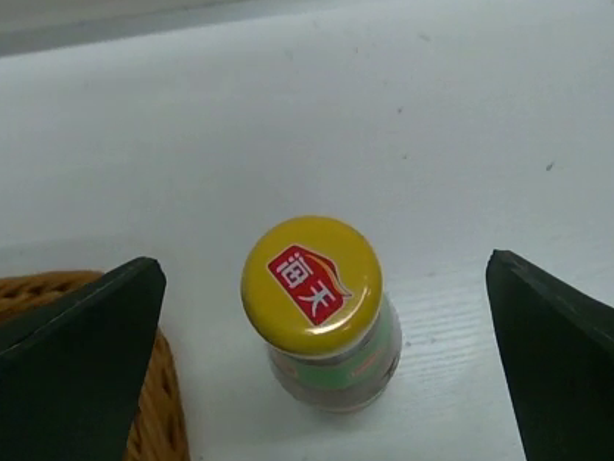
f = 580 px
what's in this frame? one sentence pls A small glass bottle or jar with a yellow cap stands on a white surface between two dark gripper fingers, with part of a brown woven basket at the lower left.
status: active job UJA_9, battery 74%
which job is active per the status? UJA_9
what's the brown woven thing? It looks like part of a wicker basket.
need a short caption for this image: Gripper over a tabletop item
What depth does the camera see pixel [293, 177] at? No need to be exact. 35cm
Please tell me the depth of the sauce bottle located at [318, 314] as seen from the camera. No need to be exact. 13cm
